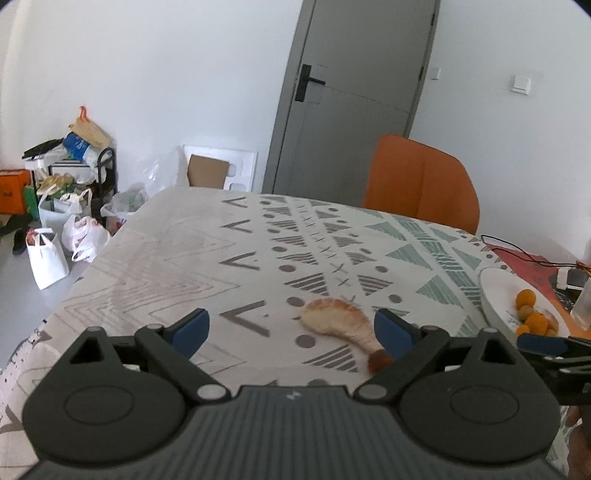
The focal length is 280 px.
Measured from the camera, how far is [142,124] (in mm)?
1382

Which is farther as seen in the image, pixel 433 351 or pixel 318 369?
pixel 318 369

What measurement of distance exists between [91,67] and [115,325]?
1.874 meters

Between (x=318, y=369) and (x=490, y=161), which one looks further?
(x=490, y=161)

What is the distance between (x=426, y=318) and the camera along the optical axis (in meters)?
0.288

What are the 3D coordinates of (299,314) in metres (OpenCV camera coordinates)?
(0.005, 0.064, 0.257)

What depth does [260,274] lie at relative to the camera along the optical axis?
0.961 feet

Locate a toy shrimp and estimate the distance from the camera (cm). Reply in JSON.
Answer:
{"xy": [338, 319], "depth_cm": 24.6}

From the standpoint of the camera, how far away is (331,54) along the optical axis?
1.325 metres

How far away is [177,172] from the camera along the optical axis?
1.395 metres

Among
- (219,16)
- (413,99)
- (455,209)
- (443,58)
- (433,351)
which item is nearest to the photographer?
(433,351)

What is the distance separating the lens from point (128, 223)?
32.9 centimetres

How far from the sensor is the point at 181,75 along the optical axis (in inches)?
50.46

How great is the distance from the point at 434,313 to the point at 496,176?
1.065 meters

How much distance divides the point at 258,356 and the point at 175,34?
1740mm

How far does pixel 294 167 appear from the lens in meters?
1.678

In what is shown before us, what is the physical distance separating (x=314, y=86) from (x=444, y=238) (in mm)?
1316

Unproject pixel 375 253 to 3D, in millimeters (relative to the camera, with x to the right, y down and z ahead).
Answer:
(120, 9, 391)
